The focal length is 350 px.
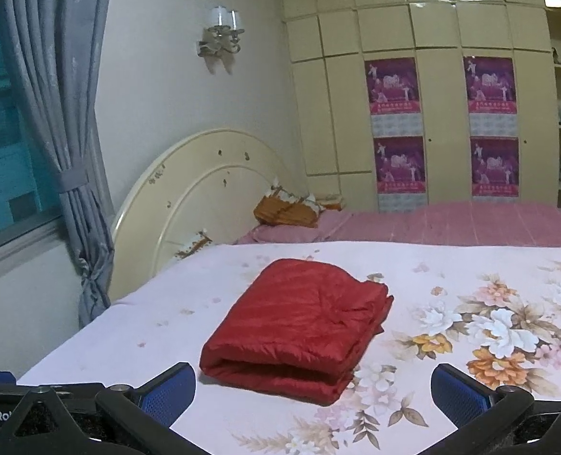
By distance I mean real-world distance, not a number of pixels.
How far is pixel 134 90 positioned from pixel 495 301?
5.027ft

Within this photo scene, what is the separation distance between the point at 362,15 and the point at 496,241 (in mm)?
2006

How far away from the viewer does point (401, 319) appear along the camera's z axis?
586mm

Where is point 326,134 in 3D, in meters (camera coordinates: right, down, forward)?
(0.355, -0.761, 2.833)

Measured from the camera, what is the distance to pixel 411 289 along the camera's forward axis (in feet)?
2.264

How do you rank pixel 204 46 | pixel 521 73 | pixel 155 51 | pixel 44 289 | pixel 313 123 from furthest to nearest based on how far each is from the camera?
1. pixel 313 123
2. pixel 521 73
3. pixel 204 46
4. pixel 155 51
5. pixel 44 289

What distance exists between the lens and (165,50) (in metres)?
1.561

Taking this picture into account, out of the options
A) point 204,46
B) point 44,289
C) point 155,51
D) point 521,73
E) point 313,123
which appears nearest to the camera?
point 44,289

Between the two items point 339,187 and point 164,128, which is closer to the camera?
point 164,128

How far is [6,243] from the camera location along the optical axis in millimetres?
943

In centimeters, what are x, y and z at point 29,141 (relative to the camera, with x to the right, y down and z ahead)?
(-85.9, -32.8, 99.1)

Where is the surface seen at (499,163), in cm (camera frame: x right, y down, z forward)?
(162.3, -53.9, 233.7)

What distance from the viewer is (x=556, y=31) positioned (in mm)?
2080

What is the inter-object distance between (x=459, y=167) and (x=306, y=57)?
1477 mm

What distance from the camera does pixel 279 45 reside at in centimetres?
258.3

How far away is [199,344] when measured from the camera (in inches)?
24.30

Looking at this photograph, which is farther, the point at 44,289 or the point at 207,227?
the point at 207,227

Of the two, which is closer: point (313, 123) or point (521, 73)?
point (521, 73)

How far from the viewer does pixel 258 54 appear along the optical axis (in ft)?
7.594

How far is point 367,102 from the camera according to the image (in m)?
2.634

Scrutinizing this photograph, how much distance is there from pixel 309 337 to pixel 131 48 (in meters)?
1.510

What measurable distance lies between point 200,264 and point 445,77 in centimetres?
231.0

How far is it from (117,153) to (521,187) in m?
2.658
